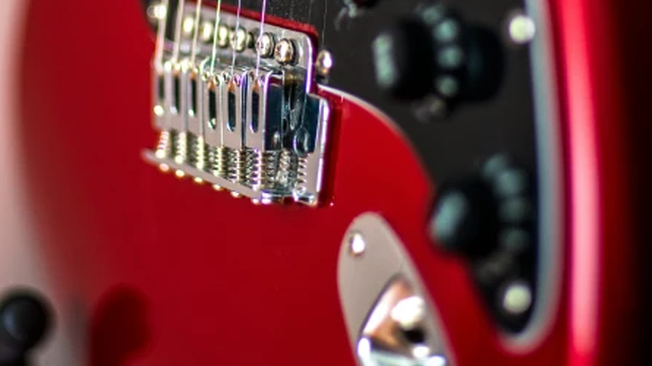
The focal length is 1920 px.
range to the guitar bridge: 50.8 centimetres.
measured depth of the chrome jack plate: 45.4 centimetres.
the guitar bridge located at x=241, y=109–the chrome jack plate located at x=406, y=363 distance: 8.7 centimetres.
farther target (the spot at pixel x=333, y=122, the spot at pixel x=601, y=280): The spot at pixel x=333, y=122.
the spot at pixel x=457, y=297 depth value: 44.0 centimetres.
measured depth of the spot at pixel x=87, y=90: 60.6 centimetres.
